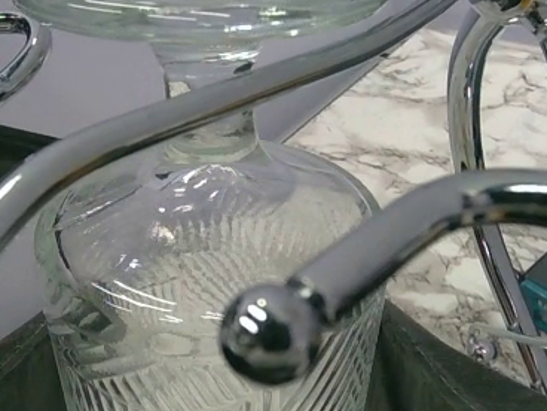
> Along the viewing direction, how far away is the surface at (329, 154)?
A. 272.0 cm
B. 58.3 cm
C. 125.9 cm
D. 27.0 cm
B
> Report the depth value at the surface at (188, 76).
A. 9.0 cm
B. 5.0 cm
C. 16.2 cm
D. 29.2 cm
A
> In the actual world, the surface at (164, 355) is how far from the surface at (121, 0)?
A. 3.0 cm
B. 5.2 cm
B
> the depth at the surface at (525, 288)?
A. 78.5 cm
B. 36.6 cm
B
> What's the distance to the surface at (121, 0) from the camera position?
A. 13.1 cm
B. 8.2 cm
B
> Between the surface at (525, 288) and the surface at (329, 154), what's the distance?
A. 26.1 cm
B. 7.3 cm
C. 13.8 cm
A
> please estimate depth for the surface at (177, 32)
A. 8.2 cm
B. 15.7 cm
A
